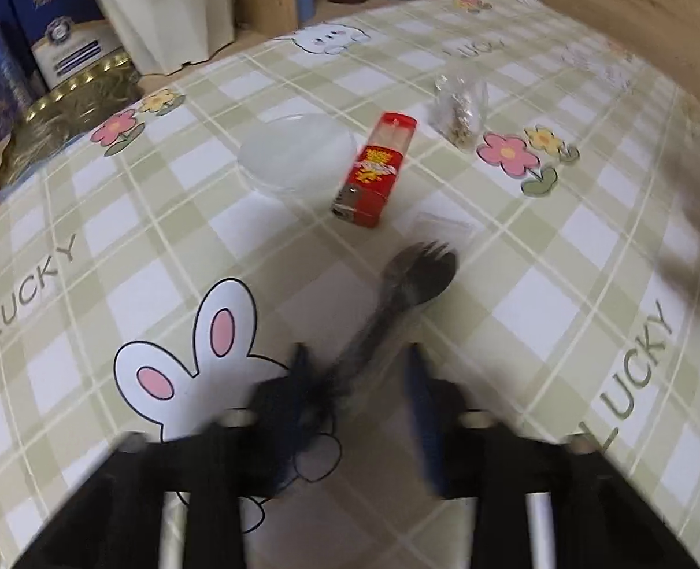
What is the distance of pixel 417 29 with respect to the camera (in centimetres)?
28.6

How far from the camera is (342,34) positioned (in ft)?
0.91

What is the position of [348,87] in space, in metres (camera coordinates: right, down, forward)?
(-0.002, -0.139, 0.225)

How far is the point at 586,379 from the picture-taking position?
0.13 m

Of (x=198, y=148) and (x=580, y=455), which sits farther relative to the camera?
(x=198, y=148)

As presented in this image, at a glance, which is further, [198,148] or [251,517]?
[198,148]

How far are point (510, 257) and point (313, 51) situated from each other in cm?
23.7

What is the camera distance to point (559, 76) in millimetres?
254

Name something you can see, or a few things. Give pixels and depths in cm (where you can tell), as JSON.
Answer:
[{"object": "gold tray", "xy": [69, 119], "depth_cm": 28.0}, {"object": "black spork", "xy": [419, 270], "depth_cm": 15.2}, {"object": "red toothpick box", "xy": [373, 172], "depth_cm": 16.9}, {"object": "crumpled clear wrapper", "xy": [459, 111]}, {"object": "clear plastic lid", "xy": [297, 154]}, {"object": "checked tablecloth", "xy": [532, 316], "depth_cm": 14.1}]

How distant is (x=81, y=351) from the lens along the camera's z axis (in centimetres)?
13.2

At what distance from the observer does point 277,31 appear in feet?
1.05

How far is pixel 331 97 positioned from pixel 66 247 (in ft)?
0.65

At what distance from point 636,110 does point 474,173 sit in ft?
0.84

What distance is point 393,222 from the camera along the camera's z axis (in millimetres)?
165

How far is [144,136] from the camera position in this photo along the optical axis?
205 millimetres

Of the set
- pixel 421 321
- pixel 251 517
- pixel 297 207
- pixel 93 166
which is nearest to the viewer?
pixel 251 517

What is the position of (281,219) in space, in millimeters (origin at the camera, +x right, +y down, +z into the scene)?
(-33, -31, 166)

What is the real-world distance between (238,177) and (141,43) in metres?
0.26
